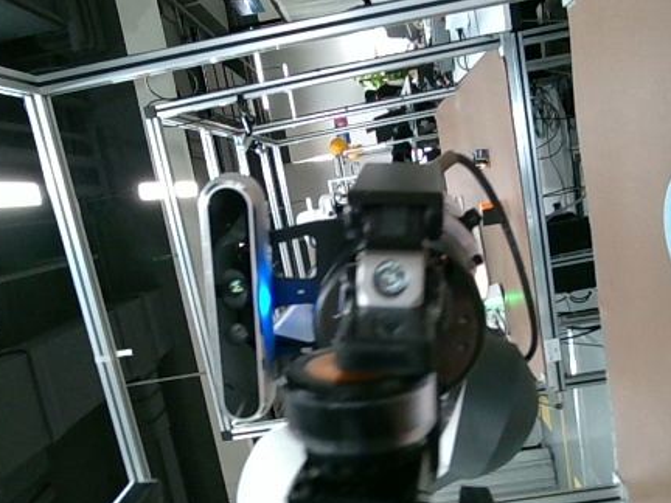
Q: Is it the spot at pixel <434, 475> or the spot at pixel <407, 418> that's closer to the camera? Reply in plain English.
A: Of the two, the spot at pixel <434, 475> and the spot at pixel <407, 418>, the one nearest the camera is the spot at pixel <407, 418>.
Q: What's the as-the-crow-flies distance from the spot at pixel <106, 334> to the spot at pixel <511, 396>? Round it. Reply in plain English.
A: The actual distance between the spot at pixel <106, 334> and the spot at pixel <511, 396> is close to 49 inches.
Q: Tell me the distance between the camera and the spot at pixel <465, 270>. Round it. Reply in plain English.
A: From the viewpoint of this photo, the spot at pixel <465, 270> is 11 inches away.
